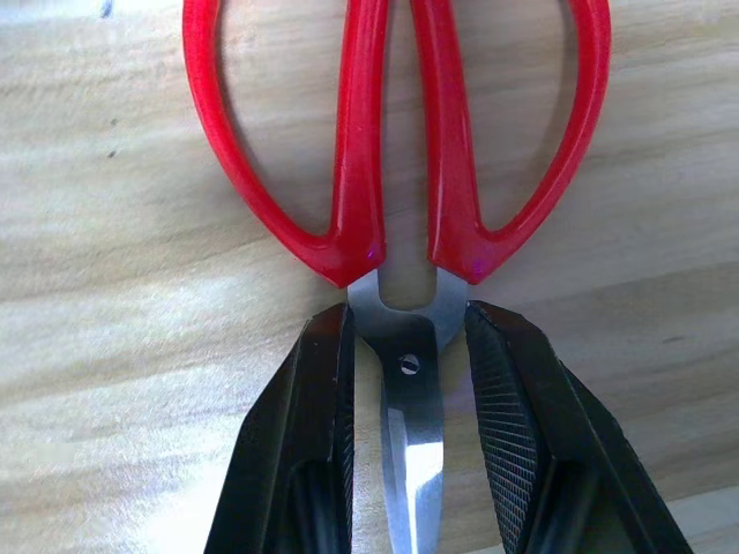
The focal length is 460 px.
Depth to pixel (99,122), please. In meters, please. 0.096 m
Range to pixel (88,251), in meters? 0.100 m
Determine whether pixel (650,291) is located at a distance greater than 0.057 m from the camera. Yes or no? Yes
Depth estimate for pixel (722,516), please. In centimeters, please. 11.8 cm
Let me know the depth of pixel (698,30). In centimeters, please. 10.7 cm
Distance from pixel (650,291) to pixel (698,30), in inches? 2.5 in
